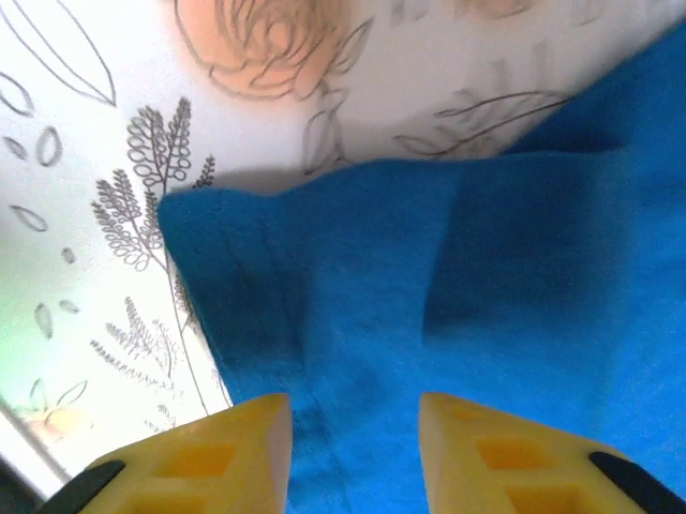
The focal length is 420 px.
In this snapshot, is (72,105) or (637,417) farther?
(637,417)

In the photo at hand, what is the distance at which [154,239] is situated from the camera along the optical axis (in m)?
0.081

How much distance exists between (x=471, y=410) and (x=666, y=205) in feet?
0.234

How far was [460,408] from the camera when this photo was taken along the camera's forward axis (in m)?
0.081

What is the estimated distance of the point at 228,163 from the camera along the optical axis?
76 millimetres

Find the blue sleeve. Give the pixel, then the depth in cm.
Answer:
(429, 278), 9.5 cm

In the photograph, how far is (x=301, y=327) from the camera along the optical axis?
9.8 centimetres

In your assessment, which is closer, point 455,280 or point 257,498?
point 257,498

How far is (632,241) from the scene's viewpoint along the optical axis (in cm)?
10.1

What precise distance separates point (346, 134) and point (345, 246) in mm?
22

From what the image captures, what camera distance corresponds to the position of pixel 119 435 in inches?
4.29

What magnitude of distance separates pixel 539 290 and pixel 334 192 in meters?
0.054

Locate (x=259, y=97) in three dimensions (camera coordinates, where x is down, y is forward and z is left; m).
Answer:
(-0.027, 0.071, 0.015)

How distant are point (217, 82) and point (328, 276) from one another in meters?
0.043

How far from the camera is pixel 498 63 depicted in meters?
0.077

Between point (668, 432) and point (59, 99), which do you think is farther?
point (668, 432)

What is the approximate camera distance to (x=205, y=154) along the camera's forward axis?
0.074m

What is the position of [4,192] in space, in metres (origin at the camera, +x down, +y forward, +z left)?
(-0.011, 0.070, 0.058)
